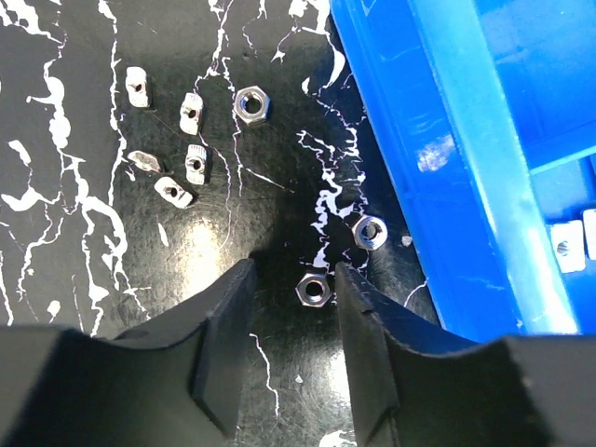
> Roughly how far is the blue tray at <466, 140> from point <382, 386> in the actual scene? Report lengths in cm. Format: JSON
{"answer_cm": 5}
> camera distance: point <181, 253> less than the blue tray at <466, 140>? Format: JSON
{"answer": false}
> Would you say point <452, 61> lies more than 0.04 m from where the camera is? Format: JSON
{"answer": true}
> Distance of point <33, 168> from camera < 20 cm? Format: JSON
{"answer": true}
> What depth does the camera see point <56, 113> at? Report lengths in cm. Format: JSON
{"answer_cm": 15}
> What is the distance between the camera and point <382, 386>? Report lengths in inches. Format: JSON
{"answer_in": 3}
